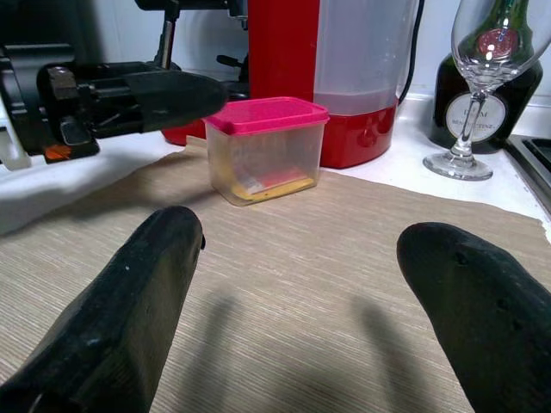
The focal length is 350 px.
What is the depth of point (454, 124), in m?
0.395
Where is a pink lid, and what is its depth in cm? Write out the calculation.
Location: (272, 114)
Opposite edges: (207, 121), (325, 109)
Size in pixels = √((325 - 207)² + (121 - 109)²) = 119 px
True size ≈ 9.5 cm
Distance = focal length · true size / size in pixels = 350 · 9.5 / 119 = 27.9 cm
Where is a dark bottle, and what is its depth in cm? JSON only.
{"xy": [505, 103], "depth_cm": 36.7}
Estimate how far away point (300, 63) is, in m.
0.312
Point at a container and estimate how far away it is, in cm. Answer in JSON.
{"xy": [263, 141], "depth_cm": 24.8}
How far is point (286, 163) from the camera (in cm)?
27.0
